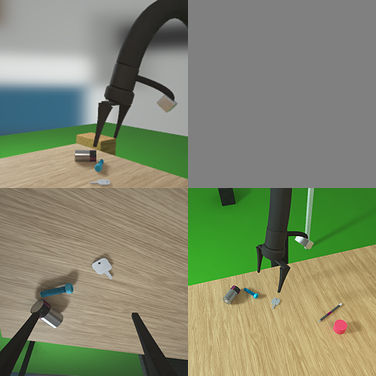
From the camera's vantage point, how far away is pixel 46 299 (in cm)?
26.6

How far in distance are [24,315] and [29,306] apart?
39 mm

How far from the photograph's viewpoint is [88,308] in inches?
11.33

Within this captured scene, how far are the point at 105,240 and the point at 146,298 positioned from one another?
159 millimetres

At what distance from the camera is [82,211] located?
0.517 ft

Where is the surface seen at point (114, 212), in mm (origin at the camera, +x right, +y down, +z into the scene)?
(25, -86, 159)

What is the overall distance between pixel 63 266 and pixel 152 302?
0.662ft

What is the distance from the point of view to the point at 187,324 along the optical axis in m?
0.345

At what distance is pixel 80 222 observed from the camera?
0.166 metres

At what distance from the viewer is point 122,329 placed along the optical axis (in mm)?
355

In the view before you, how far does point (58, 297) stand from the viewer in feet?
0.859

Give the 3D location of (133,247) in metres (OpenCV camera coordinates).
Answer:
(0.058, -0.051, 0.191)

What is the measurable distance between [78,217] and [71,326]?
267 millimetres

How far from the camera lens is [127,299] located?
270 millimetres

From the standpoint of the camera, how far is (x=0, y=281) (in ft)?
0.758

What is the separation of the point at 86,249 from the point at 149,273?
4.67 inches

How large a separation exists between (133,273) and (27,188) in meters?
0.185

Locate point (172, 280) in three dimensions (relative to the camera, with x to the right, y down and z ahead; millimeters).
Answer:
(146, -3, 236)
